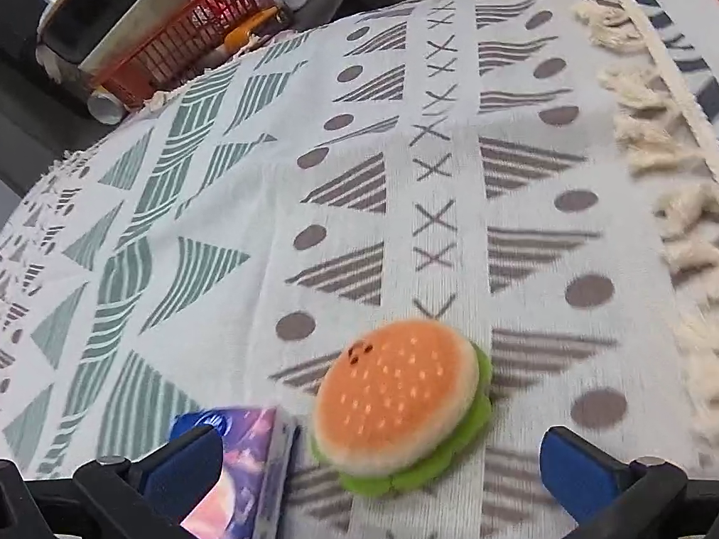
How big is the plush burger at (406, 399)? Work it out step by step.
Real size ≈ 5.8 cm
Endpoints: (333, 469), (470, 340)
Size in the image = √((470 - 333)² + (469 - 340)²) = 188 px
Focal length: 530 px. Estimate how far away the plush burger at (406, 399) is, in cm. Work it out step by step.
Depth = focal length × real size / size in the image = 530 × 5.8 / 188 = 16.4 cm
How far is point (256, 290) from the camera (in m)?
0.240
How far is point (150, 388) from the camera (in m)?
0.231
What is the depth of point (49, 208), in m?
0.475
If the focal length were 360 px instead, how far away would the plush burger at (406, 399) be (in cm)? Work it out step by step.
Depth = focal length × real size / size in the image = 360 × 5.8 / 188 = 11.1 cm
